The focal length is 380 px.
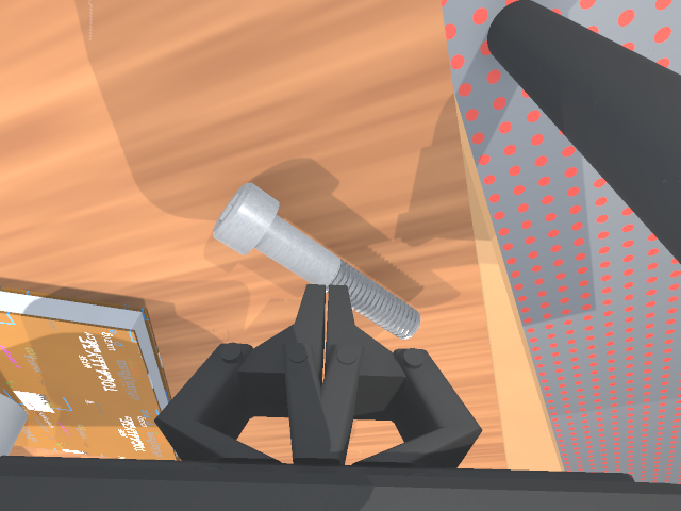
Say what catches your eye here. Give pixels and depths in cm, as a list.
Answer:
- bolt (308, 259): 11.0 cm

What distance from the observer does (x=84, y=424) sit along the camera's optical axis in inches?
7.97

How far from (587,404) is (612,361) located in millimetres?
275

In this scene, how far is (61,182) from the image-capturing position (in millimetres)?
114

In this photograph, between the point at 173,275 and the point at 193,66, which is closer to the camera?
the point at 193,66

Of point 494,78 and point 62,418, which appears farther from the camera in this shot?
point 494,78

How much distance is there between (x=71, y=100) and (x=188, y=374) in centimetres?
13.1

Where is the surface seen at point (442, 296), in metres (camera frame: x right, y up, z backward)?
(0.037, -0.015, -0.138)

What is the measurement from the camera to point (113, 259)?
5.30 inches

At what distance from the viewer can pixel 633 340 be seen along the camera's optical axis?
111.6 centimetres

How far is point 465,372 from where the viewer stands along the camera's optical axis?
0.556ft

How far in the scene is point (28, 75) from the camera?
93mm

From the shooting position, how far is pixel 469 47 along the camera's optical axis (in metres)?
0.633

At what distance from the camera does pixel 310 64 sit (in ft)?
0.289

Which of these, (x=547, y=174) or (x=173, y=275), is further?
(x=547, y=174)

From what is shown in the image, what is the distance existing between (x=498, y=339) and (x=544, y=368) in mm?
1289

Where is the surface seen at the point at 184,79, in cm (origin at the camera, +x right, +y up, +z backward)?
(-3.8, 4.3, -9.2)

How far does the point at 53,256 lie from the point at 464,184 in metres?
0.142
